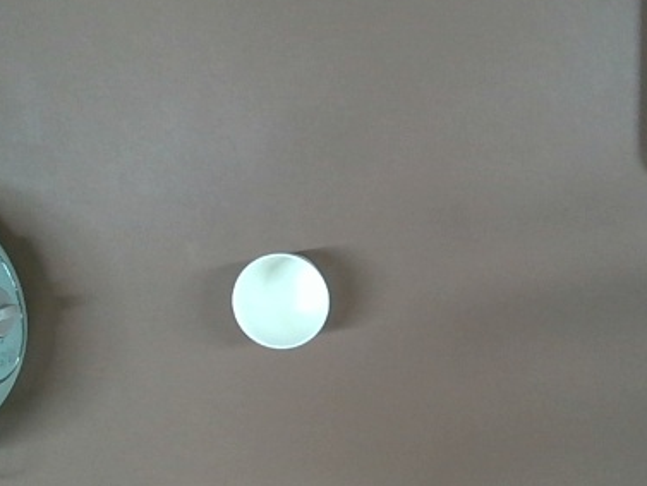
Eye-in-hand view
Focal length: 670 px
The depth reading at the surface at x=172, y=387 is 63 centimetres.
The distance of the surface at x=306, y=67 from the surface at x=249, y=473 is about 38 centimetres.
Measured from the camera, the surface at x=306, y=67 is 59 centimetres away.
